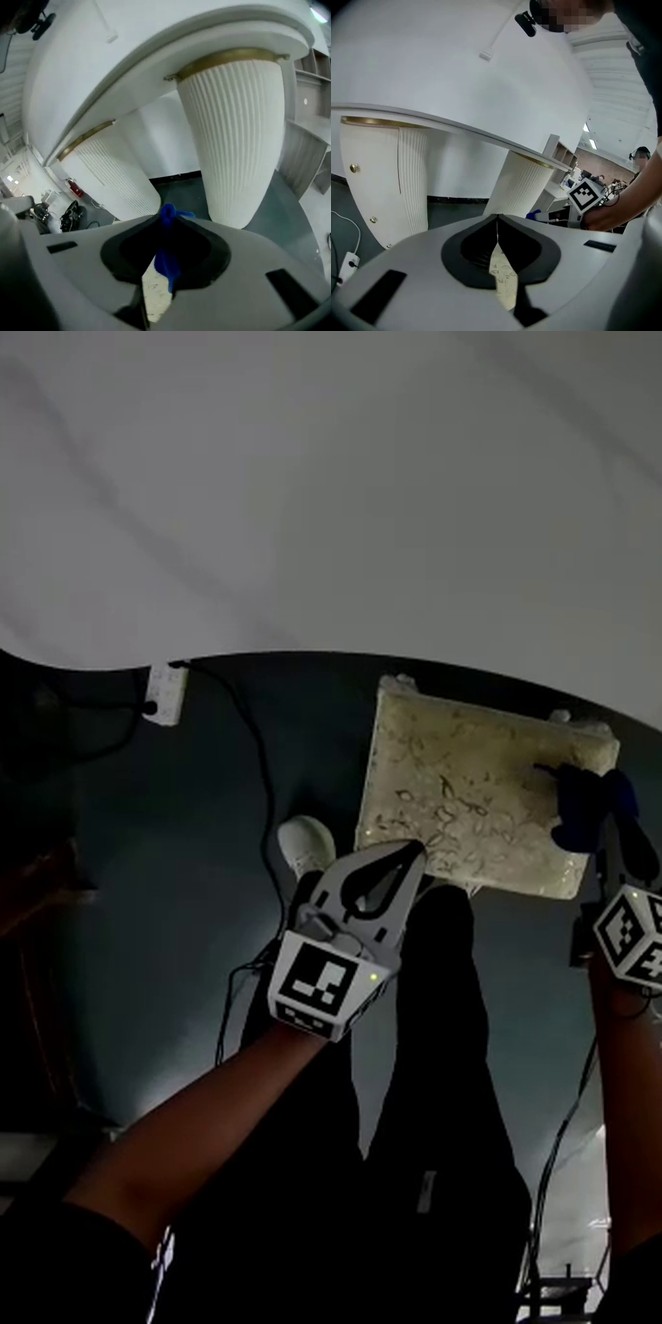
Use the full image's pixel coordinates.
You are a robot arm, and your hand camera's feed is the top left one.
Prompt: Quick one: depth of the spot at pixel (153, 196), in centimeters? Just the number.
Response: 72.6

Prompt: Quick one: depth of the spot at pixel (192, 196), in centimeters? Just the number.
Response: 75.9

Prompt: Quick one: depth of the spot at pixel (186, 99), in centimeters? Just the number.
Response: 20.8

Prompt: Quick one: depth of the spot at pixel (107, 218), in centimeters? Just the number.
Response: 90.4

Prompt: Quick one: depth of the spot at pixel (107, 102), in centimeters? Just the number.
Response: 18.4

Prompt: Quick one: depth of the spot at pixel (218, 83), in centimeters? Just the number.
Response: 12.9

